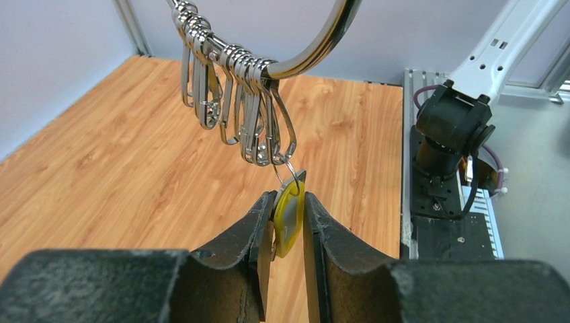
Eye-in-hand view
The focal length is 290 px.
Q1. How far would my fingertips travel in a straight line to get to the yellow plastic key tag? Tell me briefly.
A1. Measured from the fingertips, the yellow plastic key tag is 1.4 cm away.

